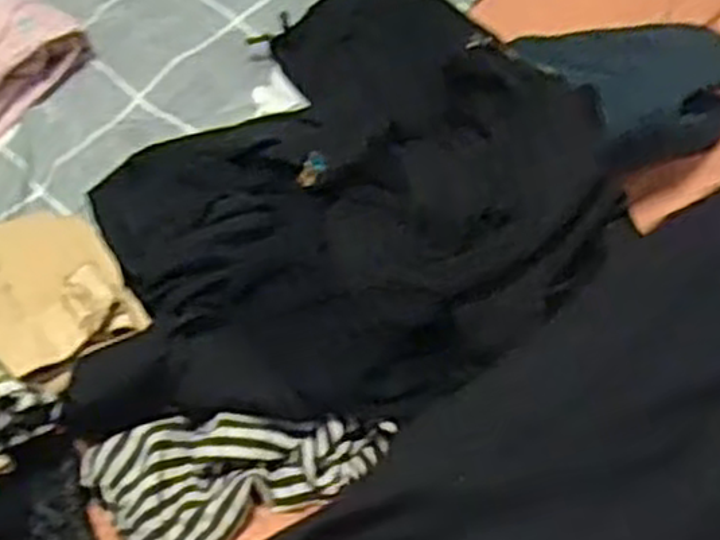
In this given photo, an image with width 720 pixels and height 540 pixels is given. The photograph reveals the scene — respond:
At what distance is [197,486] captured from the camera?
84.7cm

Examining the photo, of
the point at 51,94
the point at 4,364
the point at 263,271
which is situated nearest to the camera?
the point at 4,364

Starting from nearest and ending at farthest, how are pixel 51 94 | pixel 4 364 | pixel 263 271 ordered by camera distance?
1. pixel 4 364
2. pixel 263 271
3. pixel 51 94

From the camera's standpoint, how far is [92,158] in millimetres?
1113

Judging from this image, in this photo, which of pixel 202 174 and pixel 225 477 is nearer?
pixel 225 477

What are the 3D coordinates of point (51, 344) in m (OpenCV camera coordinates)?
(-0.275, 0.066, 0.862)

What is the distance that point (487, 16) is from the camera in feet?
3.961

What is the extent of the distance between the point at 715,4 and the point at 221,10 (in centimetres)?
61.6

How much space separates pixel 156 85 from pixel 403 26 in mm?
303

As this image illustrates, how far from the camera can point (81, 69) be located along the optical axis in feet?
3.848

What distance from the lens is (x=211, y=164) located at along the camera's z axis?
101.6 cm

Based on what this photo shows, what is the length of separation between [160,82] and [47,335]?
40.7 centimetres

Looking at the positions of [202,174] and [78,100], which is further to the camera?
[78,100]

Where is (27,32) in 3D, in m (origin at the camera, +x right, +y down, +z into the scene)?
(-0.384, -0.273, 1.129)

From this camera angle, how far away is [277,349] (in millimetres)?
888

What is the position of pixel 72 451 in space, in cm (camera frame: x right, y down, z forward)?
(-26.1, 16.4, 86.9)

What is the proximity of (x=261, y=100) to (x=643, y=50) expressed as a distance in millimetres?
435

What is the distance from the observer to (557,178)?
867 mm

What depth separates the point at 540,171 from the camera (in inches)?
34.50

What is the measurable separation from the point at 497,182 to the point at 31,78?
1.903 ft

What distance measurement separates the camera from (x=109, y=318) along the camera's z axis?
872 mm

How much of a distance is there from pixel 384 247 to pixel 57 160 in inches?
17.09

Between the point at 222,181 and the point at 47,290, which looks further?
the point at 222,181
